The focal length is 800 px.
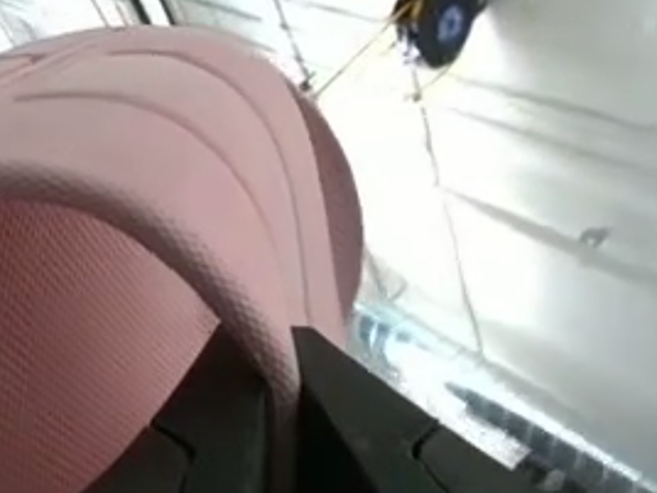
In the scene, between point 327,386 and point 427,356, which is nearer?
point 327,386

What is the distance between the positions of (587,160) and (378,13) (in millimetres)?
866

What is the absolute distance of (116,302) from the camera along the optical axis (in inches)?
5.97

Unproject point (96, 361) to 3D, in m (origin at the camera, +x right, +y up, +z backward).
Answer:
(-0.046, -0.023, -0.153)

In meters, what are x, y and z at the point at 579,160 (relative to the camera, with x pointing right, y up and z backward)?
(0.809, 0.283, -2.773)

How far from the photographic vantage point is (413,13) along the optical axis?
239.6 cm

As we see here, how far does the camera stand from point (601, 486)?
3922 mm

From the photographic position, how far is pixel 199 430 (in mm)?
73

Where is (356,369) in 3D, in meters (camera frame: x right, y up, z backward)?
(0.003, -0.014, -0.092)

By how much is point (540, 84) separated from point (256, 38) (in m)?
1.346

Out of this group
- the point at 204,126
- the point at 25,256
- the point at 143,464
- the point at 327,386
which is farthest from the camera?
the point at 25,256

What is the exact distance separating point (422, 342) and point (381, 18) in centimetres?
195.6

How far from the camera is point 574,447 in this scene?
12.744 ft

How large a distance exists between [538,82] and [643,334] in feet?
3.718

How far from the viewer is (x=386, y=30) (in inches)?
114.14

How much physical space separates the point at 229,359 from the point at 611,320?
10.973ft

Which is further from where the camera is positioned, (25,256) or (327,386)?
(25,256)

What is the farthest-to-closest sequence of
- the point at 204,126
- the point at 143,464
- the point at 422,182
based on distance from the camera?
the point at 422,182
the point at 204,126
the point at 143,464

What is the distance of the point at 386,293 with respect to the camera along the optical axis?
4.387m

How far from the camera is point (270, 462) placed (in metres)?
0.082

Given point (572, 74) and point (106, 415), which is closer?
point (106, 415)

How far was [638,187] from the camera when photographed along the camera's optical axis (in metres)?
2.703

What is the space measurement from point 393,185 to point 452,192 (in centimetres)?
32.8
